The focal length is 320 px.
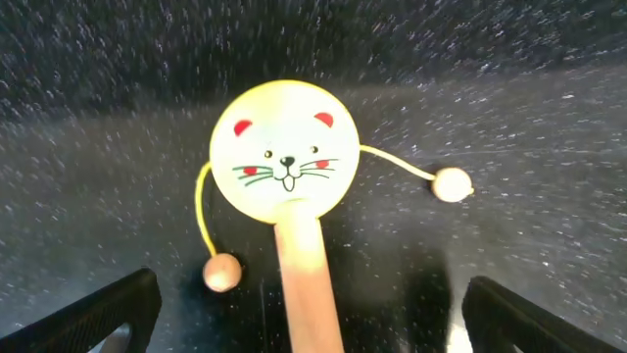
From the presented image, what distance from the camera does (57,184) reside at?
0.396 feet

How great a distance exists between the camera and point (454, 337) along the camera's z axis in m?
0.107

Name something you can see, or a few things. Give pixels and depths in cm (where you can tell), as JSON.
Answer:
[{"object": "rattle drum", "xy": [285, 164]}, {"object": "black table", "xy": [509, 98], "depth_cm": 12.1}]

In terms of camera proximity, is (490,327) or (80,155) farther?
(80,155)

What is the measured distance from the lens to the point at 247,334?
0.356 ft

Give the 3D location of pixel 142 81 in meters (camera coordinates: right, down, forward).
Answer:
(-0.067, -0.039, 0.126)

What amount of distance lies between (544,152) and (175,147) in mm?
137

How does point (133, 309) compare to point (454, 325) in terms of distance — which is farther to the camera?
point (454, 325)

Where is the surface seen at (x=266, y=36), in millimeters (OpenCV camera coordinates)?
(-18, -57, 127)

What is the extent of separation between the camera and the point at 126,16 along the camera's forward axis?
0.130 metres

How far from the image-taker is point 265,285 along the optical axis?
11.1cm

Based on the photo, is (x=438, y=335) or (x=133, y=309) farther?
(x=438, y=335)

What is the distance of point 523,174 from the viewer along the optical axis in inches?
4.55

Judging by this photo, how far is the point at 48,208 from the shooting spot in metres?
0.119

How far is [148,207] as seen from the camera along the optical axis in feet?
0.390

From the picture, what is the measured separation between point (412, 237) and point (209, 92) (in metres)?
0.093

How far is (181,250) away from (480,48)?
136 millimetres

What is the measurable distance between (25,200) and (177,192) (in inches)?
2.28
